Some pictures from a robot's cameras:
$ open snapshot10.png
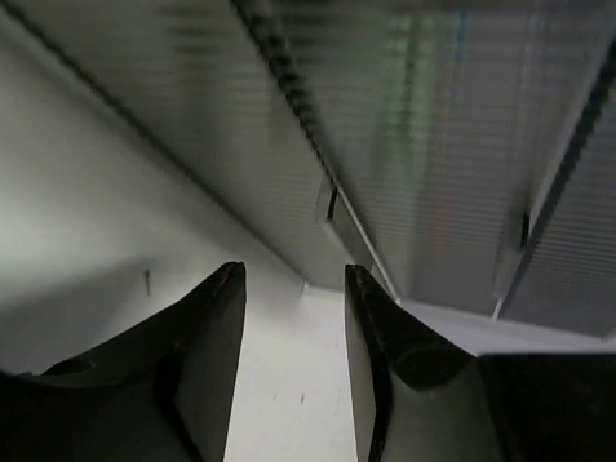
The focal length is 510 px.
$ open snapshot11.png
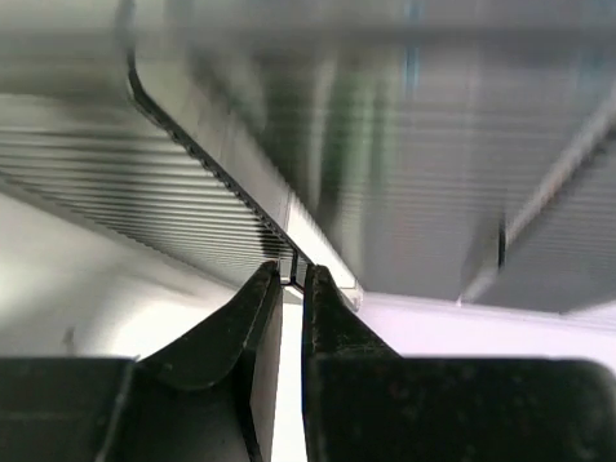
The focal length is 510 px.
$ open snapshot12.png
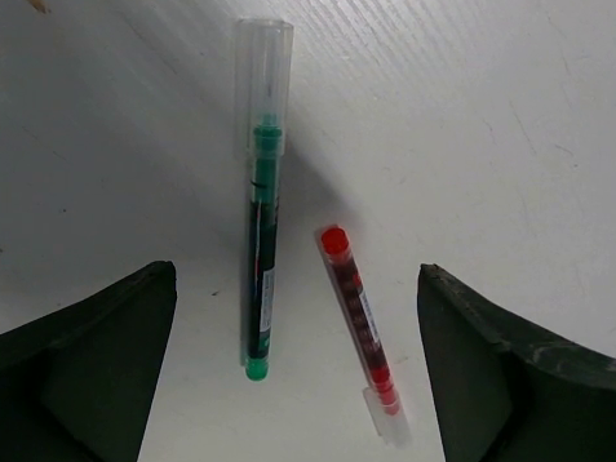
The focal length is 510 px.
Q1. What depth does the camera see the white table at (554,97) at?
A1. Around 7 inches

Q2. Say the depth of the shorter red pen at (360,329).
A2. Around 8 inches

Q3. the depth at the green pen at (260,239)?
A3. Around 7 inches

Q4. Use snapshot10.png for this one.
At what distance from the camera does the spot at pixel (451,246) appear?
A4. Around 7 inches

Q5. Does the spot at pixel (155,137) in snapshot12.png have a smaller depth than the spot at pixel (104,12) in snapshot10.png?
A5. No

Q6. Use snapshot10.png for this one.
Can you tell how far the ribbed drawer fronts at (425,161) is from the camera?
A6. Around 5 inches

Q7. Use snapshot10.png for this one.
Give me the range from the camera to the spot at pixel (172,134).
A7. Around 5 inches

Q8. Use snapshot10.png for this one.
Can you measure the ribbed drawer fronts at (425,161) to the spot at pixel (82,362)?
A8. Around 3 inches

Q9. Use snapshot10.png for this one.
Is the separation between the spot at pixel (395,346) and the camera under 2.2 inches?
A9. No

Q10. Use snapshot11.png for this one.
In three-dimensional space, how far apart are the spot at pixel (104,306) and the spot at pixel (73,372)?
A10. Around 6 inches

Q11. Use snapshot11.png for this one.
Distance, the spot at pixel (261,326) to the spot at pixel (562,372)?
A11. Around 3 inches

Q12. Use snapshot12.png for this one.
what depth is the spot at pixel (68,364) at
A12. Around 3 inches

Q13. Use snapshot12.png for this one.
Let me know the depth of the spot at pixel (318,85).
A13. Around 6 inches

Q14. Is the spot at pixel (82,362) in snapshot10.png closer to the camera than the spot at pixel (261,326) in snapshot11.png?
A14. Yes

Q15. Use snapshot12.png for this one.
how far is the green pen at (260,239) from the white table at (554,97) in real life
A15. Around 5 inches

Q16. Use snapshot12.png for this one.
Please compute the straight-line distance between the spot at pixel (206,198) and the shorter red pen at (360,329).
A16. Around 3 inches

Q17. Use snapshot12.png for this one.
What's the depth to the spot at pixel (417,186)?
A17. Around 7 inches

